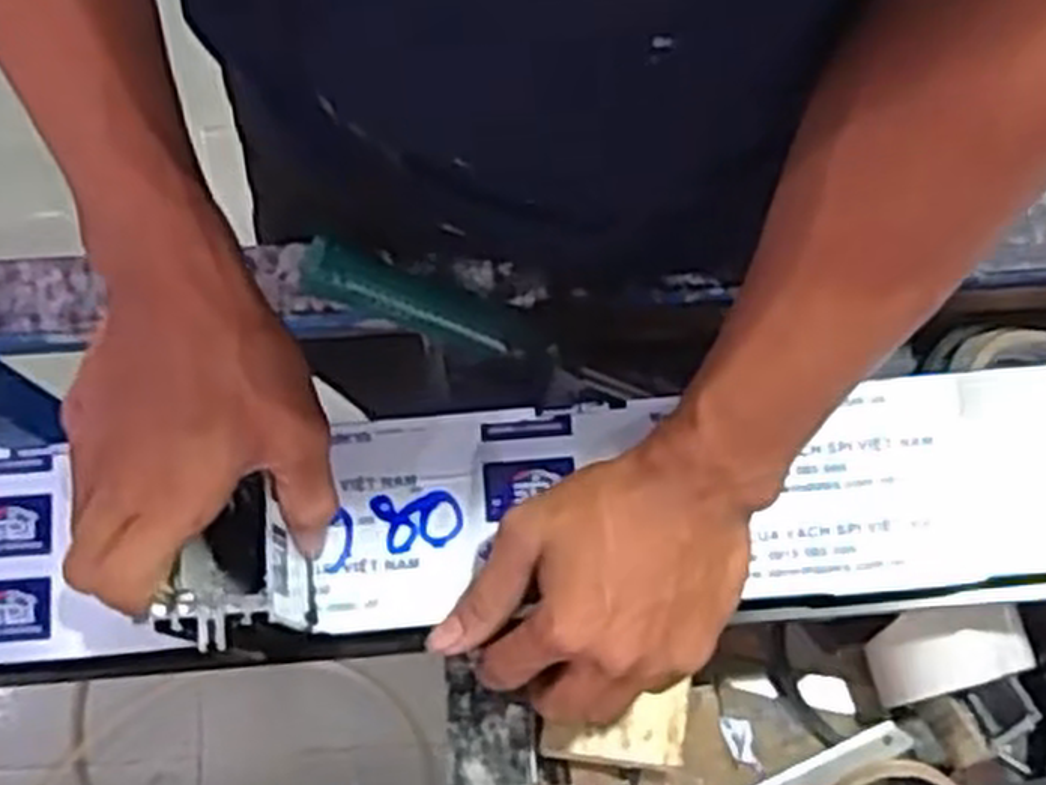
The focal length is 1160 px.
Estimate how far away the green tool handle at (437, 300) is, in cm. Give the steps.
Endpoints: (300, 264), (544, 344)
True size ≈ 12.9 cm
Size in the image = sqrt((544 - 300)^2 + (344 - 264)^2) = 257 px
Depth = focal length * true size / size in the image = 1160 * 12.9 / 257 = 58.2 cm
